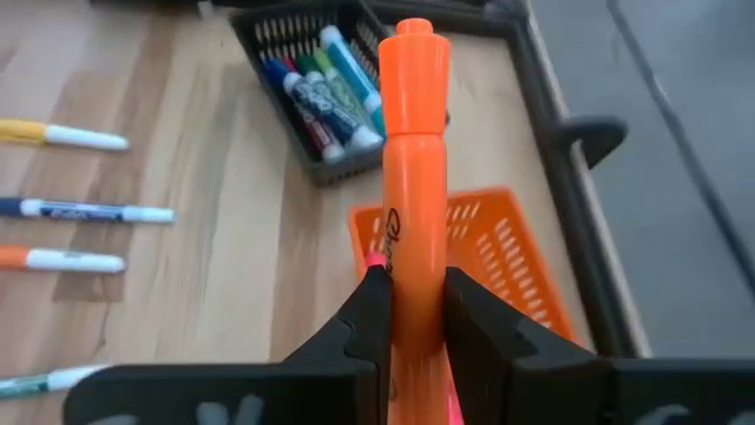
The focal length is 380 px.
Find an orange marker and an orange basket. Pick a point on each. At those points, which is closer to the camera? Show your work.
Orange marker: at (415, 52), depth: about 9.1 cm
Orange basket: at (493, 253), depth: about 26.8 cm
Compare the depths: 9.1 < 26.8
Answer: orange marker
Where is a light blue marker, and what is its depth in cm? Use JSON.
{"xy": [332, 39], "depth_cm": 32.5}
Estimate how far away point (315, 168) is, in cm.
26.1
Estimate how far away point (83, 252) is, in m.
0.24
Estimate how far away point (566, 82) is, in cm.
177.2
